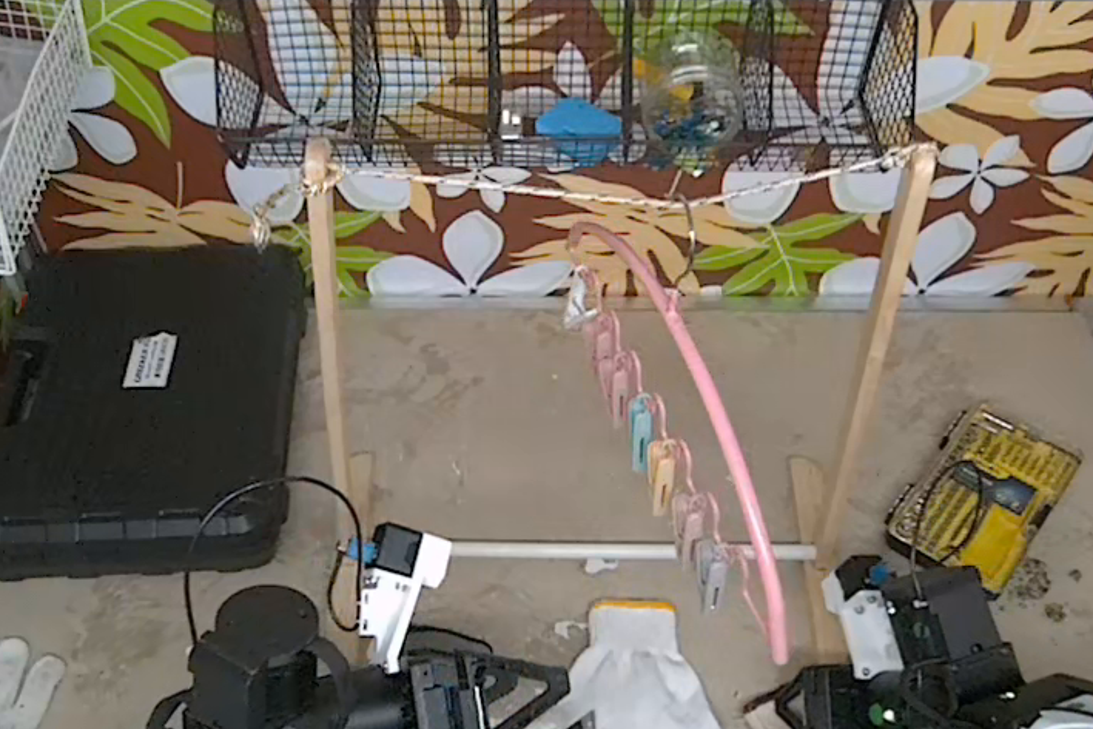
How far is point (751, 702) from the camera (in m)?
0.93
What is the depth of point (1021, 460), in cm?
107.0
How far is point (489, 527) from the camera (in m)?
1.05
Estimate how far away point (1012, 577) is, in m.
1.01
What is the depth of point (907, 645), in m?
0.76
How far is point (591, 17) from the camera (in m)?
0.97
